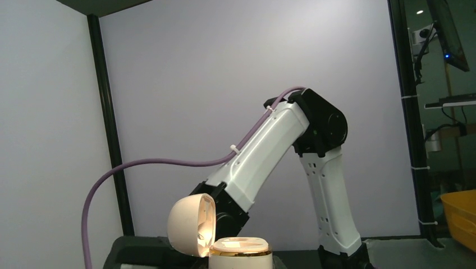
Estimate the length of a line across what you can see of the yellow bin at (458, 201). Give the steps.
Real span ≈ 13.1 cm
Opposite edges: (458, 191), (458, 241)
Span in the image = 241 - 191 = 50 px
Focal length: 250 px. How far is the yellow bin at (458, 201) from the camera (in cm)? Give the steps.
Distance = focal length · real span / span in the image = 250 · 13.1 / 50 = 65.5 cm
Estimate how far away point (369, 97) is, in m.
0.73
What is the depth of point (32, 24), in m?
0.73
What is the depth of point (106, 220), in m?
0.87
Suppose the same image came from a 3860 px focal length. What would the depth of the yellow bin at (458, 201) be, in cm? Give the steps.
Distance = focal length · real span / span in the image = 3860 · 13.1 / 50 = 1011.3 cm
